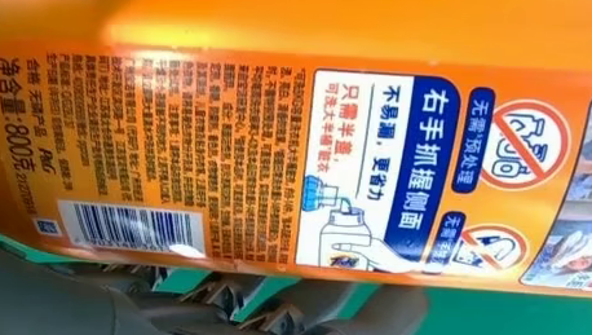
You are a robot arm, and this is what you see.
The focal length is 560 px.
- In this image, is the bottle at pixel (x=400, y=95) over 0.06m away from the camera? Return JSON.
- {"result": true}
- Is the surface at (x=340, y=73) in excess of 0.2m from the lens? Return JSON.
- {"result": false}
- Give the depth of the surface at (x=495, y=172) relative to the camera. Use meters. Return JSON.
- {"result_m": 0.106}
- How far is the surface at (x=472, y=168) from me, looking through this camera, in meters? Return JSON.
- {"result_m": 0.106}
